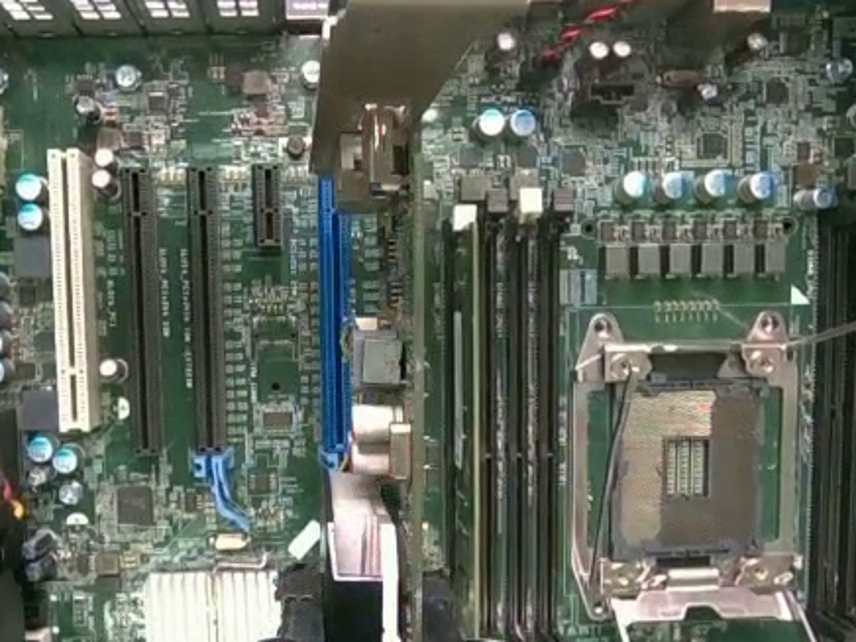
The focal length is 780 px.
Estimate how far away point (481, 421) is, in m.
0.25
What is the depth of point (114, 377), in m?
0.24
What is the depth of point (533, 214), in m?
0.23
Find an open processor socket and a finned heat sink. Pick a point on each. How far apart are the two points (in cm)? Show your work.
Open processor socket: at (684, 470), depth ≈ 25.6 cm
Finned heat sink: at (195, 603), depth ≈ 24.9 cm
Difference in the image plane ≈ 16.7 cm
Depth difference = 25.6 - 24.9 = 0.7 cm
Straight-line distance = sqrt(difference in the image plane^2 + depth difference^2) = sqrt(16.7^2 + 0.7^2) = 16.7 cm
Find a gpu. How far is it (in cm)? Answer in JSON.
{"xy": [360, 615], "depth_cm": 12.0}
